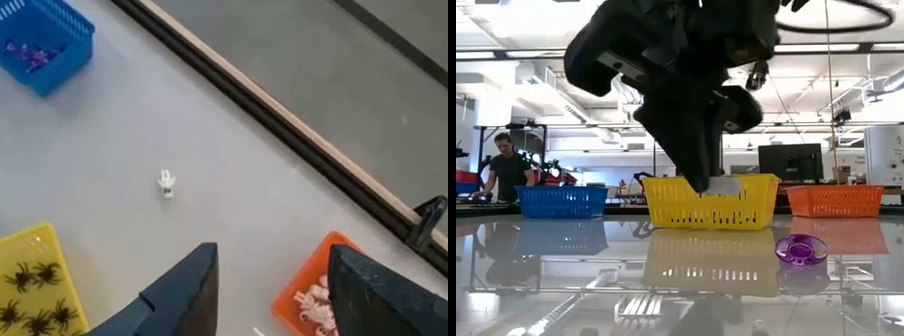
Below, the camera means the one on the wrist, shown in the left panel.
Prompt: How far must you still advance to be level with the orange basket at (313, 303)? No need to be exact.
Response: 29 cm ahead.

Prompt: Please give the horizontal and the vertical move that line up the jaws with the orange basket at (313, 303). No need to be exact.
Response: 7 cm to the right and 21 cm down.

